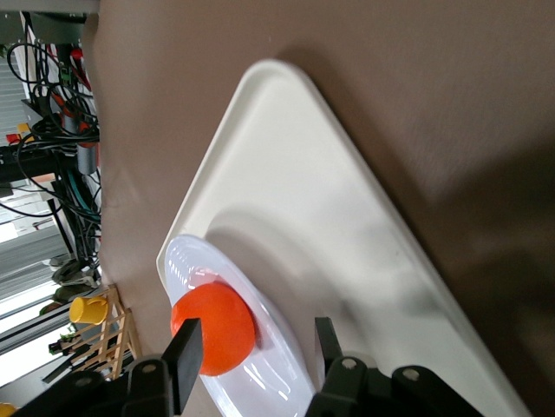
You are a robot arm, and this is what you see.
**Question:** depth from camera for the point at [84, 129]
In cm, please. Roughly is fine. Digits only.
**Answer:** 56

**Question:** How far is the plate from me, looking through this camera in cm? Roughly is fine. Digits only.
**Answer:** 28

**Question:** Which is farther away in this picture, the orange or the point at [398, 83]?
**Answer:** orange

